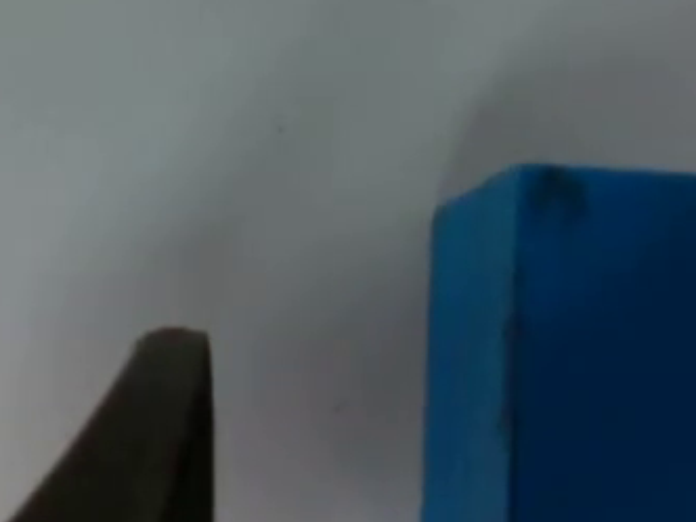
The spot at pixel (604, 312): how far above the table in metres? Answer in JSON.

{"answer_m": 0.050}

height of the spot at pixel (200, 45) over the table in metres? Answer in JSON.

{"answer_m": 0.000}

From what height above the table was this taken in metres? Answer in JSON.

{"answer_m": 0.168}

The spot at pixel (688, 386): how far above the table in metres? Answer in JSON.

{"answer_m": 0.050}

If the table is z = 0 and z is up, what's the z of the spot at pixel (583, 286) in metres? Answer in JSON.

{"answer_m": 0.050}

